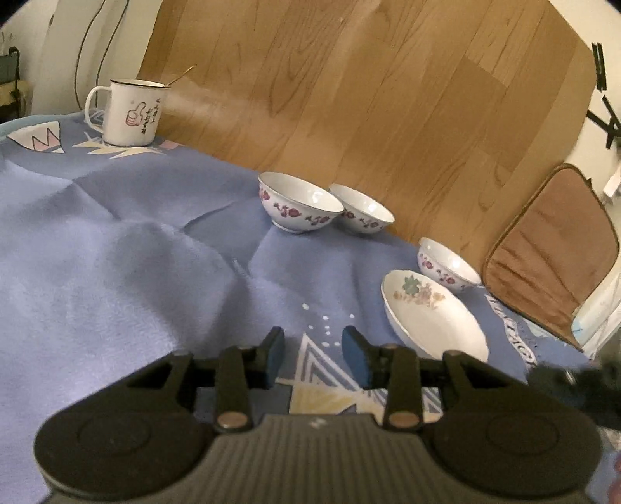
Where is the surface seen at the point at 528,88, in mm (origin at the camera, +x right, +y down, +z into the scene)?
(342, -291, 309)

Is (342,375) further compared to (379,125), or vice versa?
(379,125)

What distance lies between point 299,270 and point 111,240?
0.474 feet

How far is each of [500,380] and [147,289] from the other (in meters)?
0.165

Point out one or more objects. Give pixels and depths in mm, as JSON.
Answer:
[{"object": "wooden board", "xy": [368, 96], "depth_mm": 374}, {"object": "brown cushion", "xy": [551, 251], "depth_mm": 441}, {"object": "shallow flowered plate", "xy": [433, 316], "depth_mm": 263}, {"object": "white enamel mug", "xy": [132, 112], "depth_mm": 270}, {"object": "blue cloth", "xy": [116, 251], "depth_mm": 147}]

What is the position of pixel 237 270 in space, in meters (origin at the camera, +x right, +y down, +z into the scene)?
(-0.057, 0.003, 0.198)

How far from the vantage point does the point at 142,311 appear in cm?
12.4

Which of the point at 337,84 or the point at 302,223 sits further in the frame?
the point at 337,84

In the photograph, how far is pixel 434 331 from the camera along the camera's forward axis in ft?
0.804

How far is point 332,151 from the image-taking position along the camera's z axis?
424mm

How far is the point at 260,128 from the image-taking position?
1.348 feet

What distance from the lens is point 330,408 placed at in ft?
0.465

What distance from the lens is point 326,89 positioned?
0.375 m

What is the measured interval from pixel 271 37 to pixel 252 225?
0.318 metres

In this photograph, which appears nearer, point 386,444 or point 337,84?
point 386,444

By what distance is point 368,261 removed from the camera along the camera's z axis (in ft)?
0.995

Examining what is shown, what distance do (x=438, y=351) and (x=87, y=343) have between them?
24.4cm

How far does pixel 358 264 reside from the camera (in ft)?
0.948
